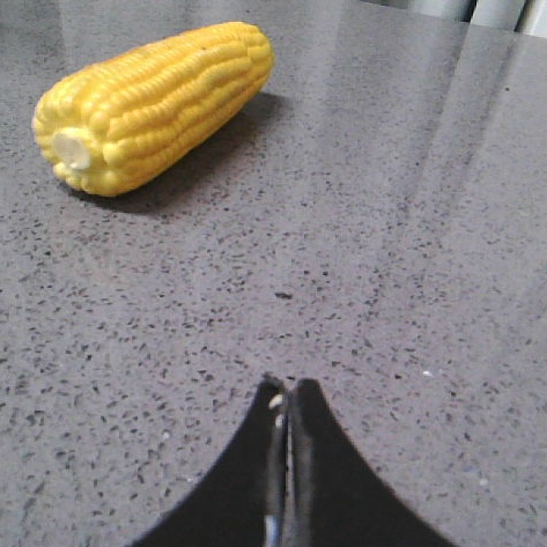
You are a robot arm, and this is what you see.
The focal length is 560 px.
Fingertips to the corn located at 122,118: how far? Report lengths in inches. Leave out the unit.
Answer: 5.6
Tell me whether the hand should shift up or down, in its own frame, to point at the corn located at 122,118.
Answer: up
